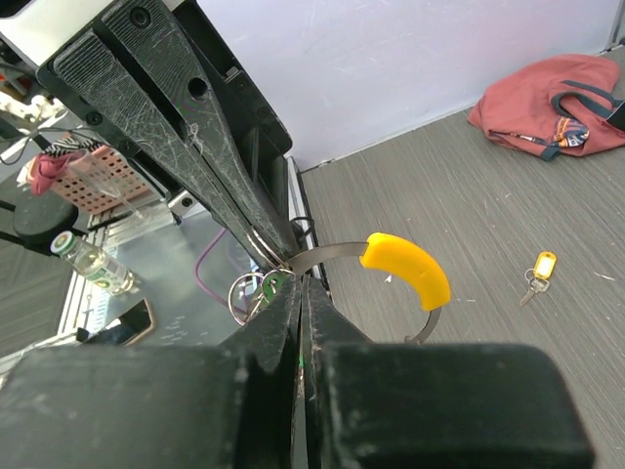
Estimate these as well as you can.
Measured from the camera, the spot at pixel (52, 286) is 2.101 m away.
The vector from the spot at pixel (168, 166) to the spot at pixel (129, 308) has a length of 0.716 m.
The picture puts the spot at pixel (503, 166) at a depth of 0.670 m.
